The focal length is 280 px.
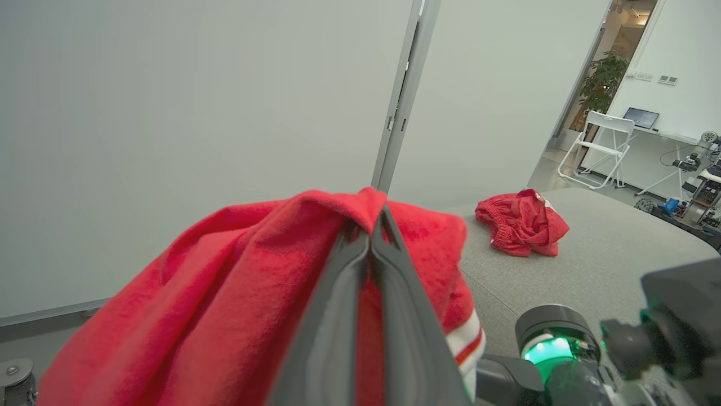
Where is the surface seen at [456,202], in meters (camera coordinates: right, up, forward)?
(0.384, -0.035, 1.117)

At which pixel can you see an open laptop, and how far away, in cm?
[642,118], 302.3 cm

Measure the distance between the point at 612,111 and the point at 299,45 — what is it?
14.592 ft

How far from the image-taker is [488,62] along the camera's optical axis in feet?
2.747

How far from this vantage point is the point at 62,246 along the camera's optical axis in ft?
1.511

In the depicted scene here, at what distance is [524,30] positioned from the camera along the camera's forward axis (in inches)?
33.74

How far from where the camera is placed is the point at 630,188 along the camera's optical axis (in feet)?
10.439

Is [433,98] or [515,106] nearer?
[433,98]

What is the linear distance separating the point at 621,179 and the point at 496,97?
356.5 cm

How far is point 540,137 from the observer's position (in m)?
1.242

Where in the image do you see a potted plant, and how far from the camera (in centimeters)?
[602,79], 360.2 centimeters

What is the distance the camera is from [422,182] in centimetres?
94.4

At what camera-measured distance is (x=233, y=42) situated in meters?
0.469

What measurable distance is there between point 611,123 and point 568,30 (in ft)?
8.071

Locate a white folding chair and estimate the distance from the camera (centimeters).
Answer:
(600, 148), 297.2 centimeters

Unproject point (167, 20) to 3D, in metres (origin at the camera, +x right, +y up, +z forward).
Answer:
(-0.298, 0.265, 0.406)

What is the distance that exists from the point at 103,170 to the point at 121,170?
0.080 feet

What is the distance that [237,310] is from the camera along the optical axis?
0.271 ft

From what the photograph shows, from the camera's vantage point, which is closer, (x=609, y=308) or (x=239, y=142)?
(x=609, y=308)

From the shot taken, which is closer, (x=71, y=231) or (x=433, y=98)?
(x=71, y=231)
